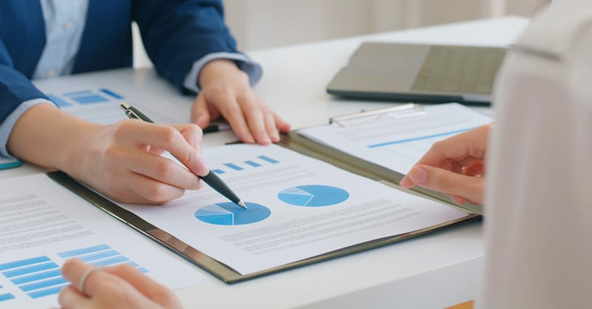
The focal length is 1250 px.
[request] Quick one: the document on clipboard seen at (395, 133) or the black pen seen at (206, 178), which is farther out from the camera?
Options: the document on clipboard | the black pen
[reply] the document on clipboard
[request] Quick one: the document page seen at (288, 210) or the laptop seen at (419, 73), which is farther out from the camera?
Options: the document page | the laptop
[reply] the laptop
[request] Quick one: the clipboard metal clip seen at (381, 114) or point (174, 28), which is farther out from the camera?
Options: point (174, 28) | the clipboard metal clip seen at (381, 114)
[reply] point (174, 28)
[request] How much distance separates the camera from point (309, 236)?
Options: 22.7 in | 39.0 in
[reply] 39.0 in
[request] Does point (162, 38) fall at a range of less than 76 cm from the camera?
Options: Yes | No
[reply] No
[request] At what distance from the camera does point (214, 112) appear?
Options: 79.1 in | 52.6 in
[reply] 52.6 in
